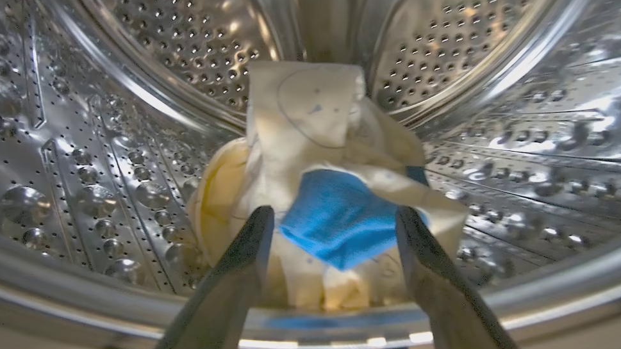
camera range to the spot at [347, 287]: 13 cm
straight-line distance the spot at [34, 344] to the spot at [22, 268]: 3 cm
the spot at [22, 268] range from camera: 12 cm
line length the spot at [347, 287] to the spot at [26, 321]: 11 cm
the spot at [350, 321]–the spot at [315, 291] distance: 2 cm
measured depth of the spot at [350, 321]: 13 cm
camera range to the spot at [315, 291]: 14 cm
